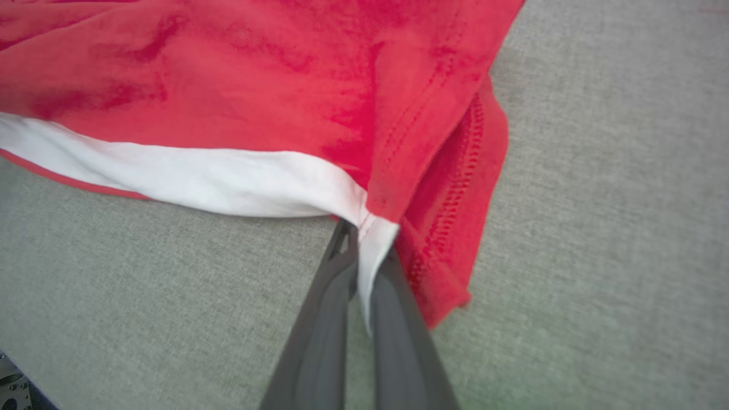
**Question:** Please tell me the depth of the spot at (594, 326) as seen from the camera. Report lengths in m.
**Answer:** Roughly 0.084 m.

**Question:** Please tell me the depth of the spot at (569, 142) as seen from the camera. Report lengths in m.
**Answer:** Roughly 0.104 m.

**Question:** Please tell me the depth of the spot at (242, 249) as seen from the camera. Report lengths in m.
**Answer:** Roughly 0.108 m.

